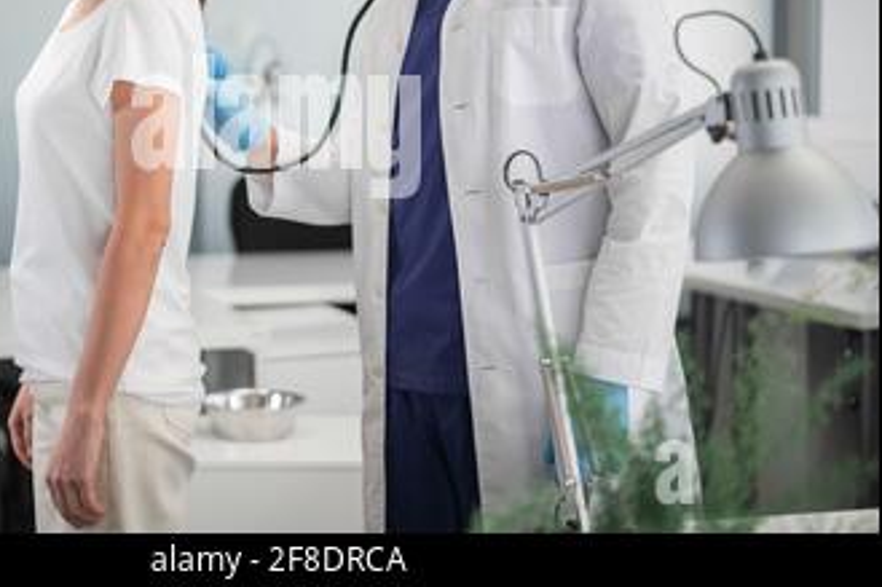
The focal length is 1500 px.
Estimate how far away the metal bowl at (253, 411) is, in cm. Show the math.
Edge pixels: (202, 404), (303, 403)
Real size ≈ 13.3 cm
Size in the image = sqrt((303 - 202)^2 + (404 - 403)^2) = 101 px
Distance = focal length * real size / size in the image = 1500 * 13.3 / 101 = 197.5 cm
